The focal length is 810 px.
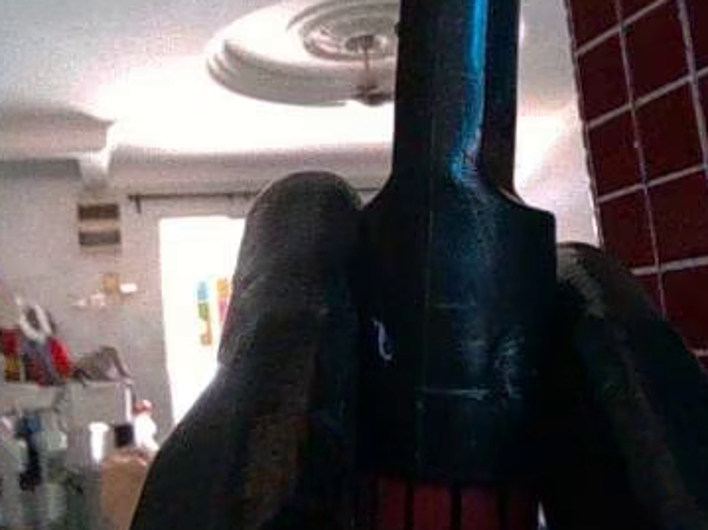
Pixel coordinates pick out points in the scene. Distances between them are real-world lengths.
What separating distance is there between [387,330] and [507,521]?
0.022m

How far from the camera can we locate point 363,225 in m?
0.082

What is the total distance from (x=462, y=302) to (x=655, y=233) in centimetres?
44.0

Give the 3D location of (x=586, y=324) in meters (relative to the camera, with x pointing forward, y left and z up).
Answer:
(0.075, -0.022, -0.006)

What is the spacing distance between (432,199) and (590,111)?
49.1 cm

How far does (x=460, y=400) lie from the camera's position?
0.076 meters

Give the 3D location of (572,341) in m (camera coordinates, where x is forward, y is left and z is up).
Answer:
(0.075, -0.021, -0.007)

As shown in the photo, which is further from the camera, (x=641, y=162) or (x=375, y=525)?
(x=641, y=162)

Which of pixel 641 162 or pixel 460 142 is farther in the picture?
pixel 641 162

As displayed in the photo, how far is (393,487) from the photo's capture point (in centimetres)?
7.8

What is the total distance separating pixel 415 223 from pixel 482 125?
12 millimetres

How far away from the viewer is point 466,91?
7.8cm

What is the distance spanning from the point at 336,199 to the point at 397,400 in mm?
23

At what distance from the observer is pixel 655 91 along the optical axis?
47.0 cm

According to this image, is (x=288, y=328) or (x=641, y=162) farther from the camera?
(x=641, y=162)

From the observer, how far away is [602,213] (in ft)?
1.732

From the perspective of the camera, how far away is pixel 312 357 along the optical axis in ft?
0.212

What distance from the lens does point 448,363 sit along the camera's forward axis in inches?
2.98

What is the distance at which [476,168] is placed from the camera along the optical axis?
0.077m

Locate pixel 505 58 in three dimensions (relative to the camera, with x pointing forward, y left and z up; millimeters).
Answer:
(80, -15, 21)
